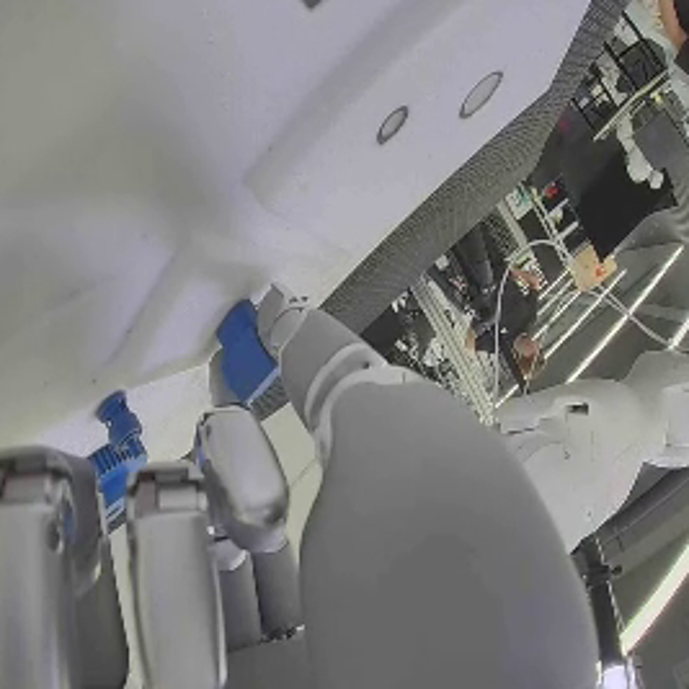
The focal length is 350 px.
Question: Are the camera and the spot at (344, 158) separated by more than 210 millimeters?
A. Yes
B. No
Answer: B.

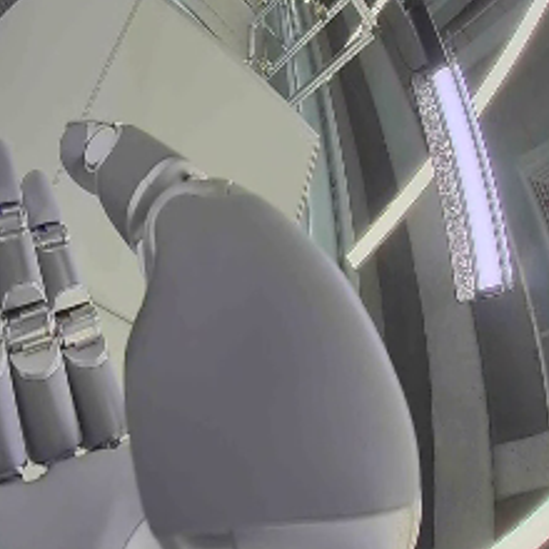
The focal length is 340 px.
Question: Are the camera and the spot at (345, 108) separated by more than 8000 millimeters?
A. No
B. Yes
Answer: A.

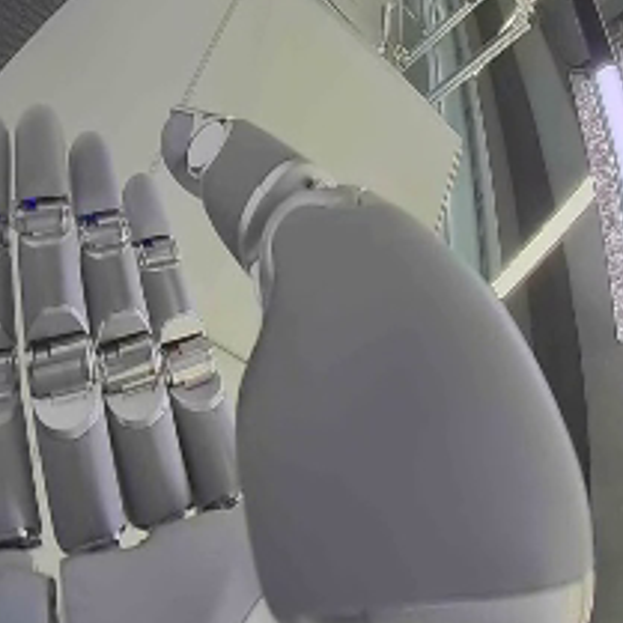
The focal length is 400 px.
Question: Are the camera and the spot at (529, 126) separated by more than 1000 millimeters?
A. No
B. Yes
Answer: B.

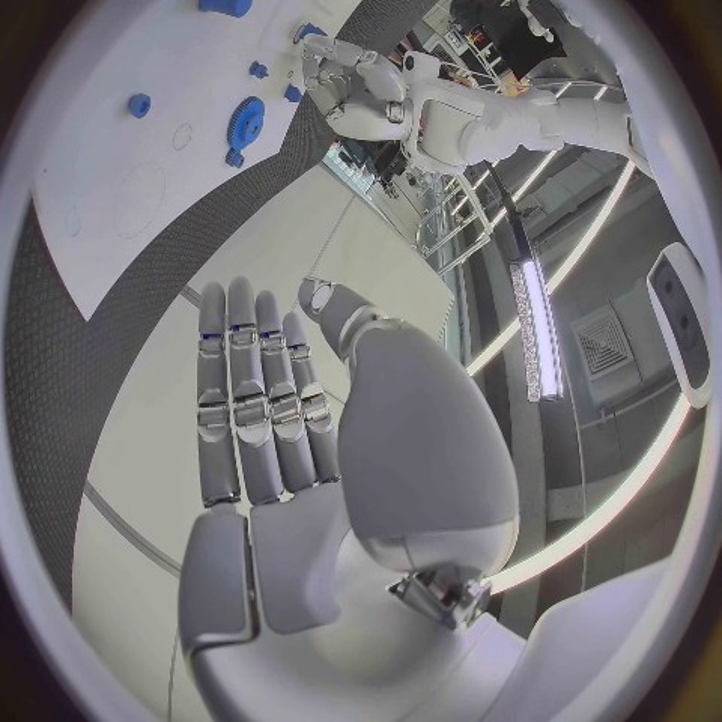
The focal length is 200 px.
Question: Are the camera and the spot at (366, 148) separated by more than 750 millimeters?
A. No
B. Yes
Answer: B.

